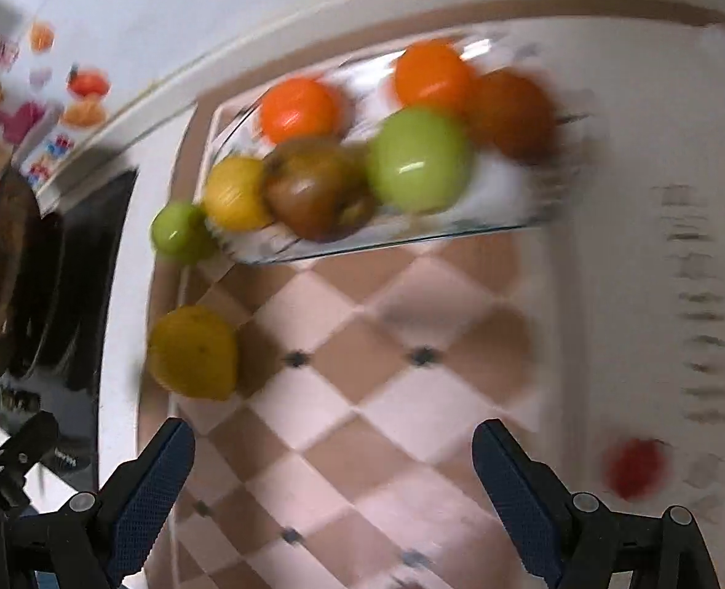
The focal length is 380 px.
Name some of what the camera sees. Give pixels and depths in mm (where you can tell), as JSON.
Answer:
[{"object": "clear glass dish", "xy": [489, 215]}, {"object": "checkered mat", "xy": [366, 393], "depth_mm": 218}, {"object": "small green apple", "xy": [181, 230], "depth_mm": 256}, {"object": "yellow fruit", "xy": [194, 350], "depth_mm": 214}]

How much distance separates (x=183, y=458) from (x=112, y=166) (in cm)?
51.7

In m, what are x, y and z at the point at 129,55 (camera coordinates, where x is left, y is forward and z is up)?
(0.246, 0.297, 0.271)

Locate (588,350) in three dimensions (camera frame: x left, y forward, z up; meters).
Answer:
(-0.121, 0.176, -0.027)

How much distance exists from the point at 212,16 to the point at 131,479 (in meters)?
0.390

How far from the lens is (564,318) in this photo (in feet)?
0.608

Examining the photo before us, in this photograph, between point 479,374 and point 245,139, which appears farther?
point 245,139

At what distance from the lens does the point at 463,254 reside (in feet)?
0.711

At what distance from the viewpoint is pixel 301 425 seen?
0.747 feet

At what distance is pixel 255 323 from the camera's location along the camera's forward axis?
261mm

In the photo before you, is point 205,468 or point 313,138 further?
point 205,468

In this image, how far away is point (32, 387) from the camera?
400mm

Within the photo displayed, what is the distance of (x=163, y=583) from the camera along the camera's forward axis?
0.771ft

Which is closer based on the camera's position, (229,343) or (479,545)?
(479,545)

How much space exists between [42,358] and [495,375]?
0.475 m

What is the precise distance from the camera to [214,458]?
0.808 ft

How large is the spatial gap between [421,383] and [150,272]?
27.8 centimetres

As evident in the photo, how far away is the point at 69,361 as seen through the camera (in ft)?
1.168
